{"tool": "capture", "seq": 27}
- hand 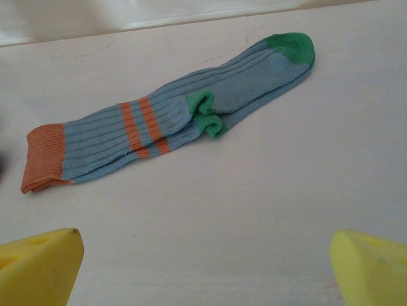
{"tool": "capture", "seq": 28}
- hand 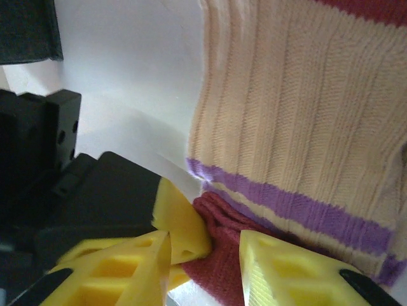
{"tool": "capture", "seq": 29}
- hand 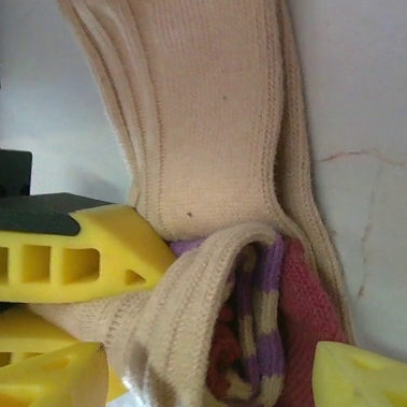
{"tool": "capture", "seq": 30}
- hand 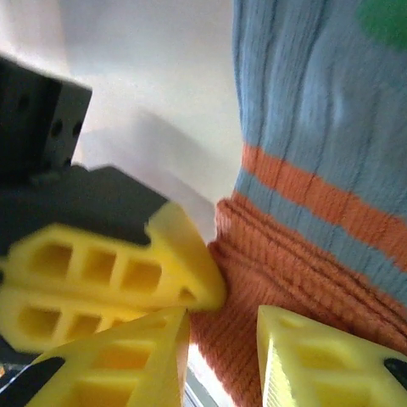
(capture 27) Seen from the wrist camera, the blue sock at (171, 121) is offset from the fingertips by 1.3 inches left.
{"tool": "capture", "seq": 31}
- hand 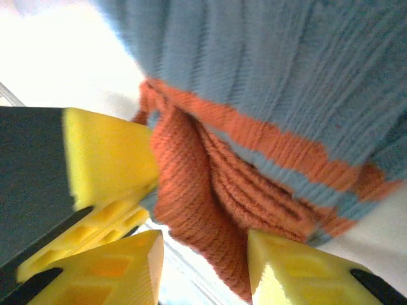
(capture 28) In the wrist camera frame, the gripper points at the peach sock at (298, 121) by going up.
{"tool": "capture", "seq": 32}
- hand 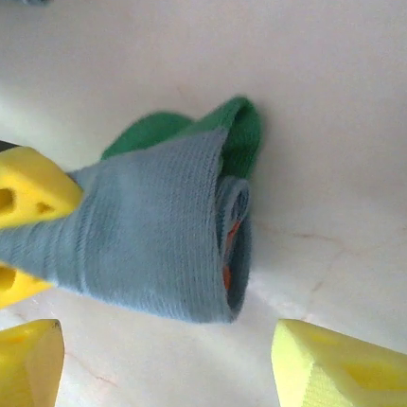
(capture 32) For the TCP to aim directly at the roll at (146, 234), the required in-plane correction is 0.3 inches left and 0.4 inches up.
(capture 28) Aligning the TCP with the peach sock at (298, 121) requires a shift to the right.
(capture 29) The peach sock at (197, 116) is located 2.6 inches from the end effector's fingertips.
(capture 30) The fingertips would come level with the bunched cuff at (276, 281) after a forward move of 0.4 inches.
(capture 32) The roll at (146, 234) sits 4.7 inches from the camera.
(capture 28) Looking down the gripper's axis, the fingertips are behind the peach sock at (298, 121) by 0.5 inches.
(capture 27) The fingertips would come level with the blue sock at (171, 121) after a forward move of 6.0 inches.
